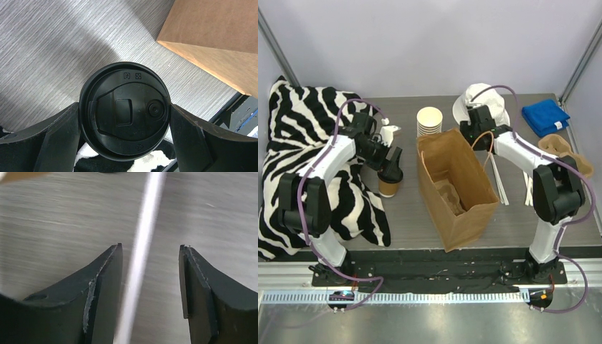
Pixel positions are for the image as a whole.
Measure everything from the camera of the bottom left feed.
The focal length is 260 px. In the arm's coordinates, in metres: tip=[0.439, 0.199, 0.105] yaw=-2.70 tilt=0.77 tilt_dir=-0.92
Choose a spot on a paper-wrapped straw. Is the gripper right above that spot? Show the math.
Paper-wrapped straw: at (150, 206)
Going straight down, the gripper lands at: (172, 230)
Error right in the image: about -0.021 m
Error up in the image: about 0.022 m
Image right, in the arm's axes = (cos(yaw), sin(yaw)) = (cos(-2.70), sin(-2.70)) = (-0.904, -0.427)
Image up, in the arm's axes = (-sin(yaw), cos(yaw)) = (0.427, -0.904)
Move = error right * image right + error up * image up = -0.021 * (-0.904, -0.427) + 0.022 * (0.427, -0.904) = (0.028, -0.011) m
Target = tip + move = (0.439, 0.199) + (0.028, -0.011) = (0.467, 0.188) m
Length of the move = sqrt(0.028^2 + (-0.011)^2) = 0.030 m
Lined up (within 0.02 m)? 0.030 >= 0.02, so no
